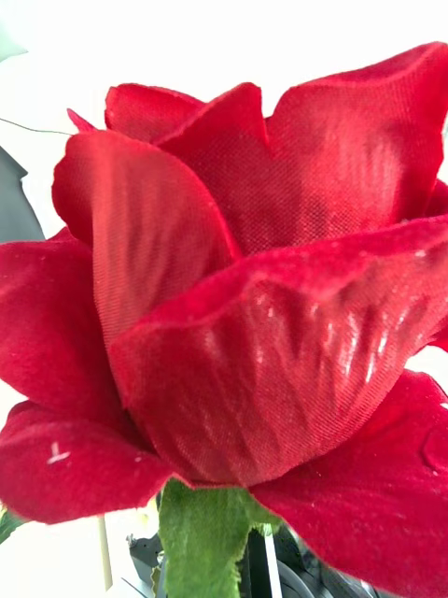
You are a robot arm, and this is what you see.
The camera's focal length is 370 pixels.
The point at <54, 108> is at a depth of 1.756 metres.
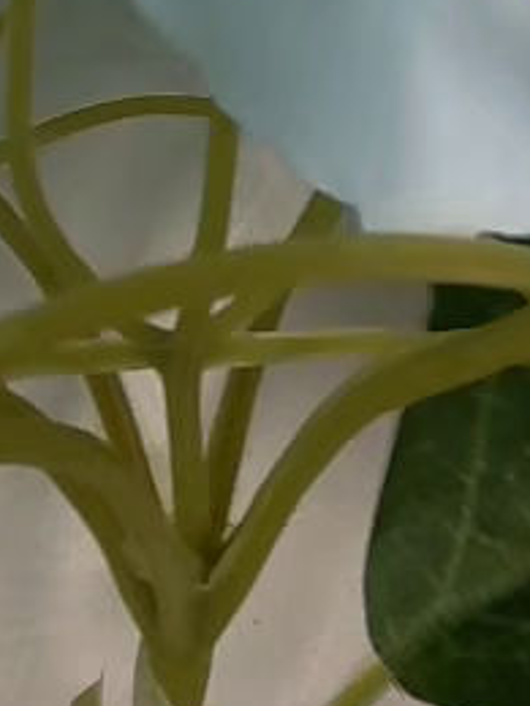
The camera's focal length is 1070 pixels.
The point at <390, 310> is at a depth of 0.105 metres.
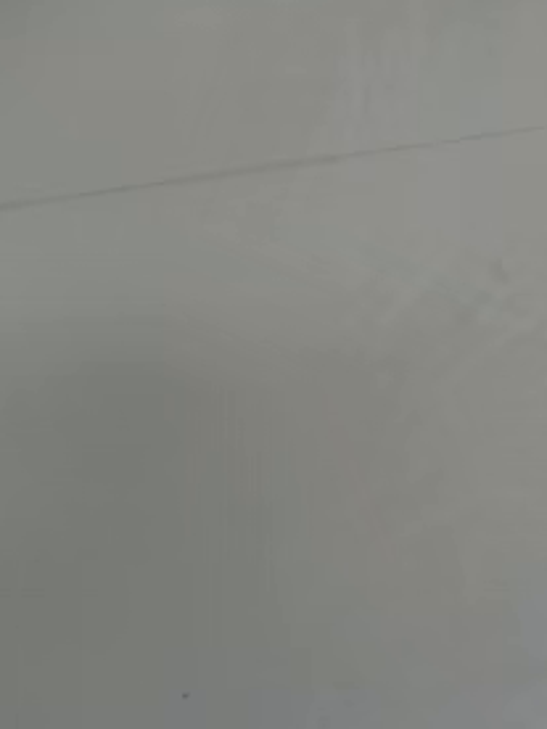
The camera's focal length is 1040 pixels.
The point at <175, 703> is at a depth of 0.310 metres.
